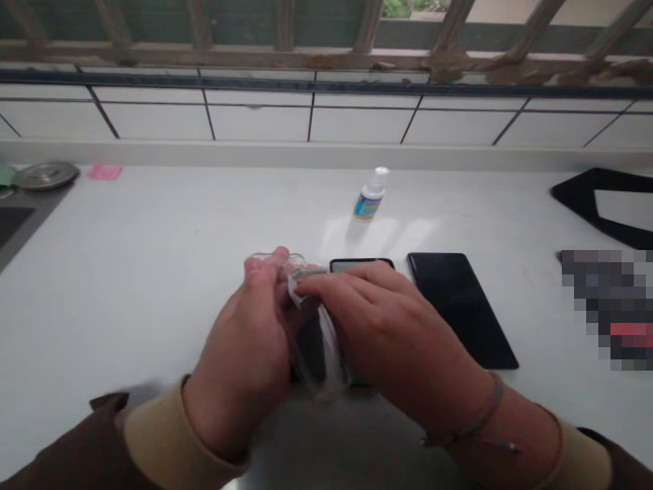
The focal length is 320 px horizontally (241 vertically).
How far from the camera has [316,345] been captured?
0.33 m

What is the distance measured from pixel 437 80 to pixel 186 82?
0.33m

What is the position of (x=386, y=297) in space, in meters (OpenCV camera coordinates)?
(0.041, 0.048, 0.249)

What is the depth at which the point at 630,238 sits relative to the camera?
18.89 inches

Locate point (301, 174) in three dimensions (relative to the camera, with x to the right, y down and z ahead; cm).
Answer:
(-3.8, -14.3, 47.5)

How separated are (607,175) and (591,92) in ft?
0.63

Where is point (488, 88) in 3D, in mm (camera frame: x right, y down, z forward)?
(217, -280, 421)

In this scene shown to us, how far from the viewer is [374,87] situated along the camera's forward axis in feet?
1.32

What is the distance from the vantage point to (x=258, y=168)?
473mm

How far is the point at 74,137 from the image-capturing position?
44.1 centimetres

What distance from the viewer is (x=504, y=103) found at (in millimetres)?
452

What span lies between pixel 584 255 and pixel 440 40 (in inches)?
15.58

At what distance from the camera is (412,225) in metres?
0.48

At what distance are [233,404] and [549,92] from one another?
1.911ft

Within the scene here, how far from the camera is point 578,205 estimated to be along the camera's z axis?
537 millimetres

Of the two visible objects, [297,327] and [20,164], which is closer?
[297,327]

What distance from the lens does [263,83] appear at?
382 millimetres

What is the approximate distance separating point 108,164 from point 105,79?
17.1 cm

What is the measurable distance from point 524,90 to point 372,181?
10.81 inches
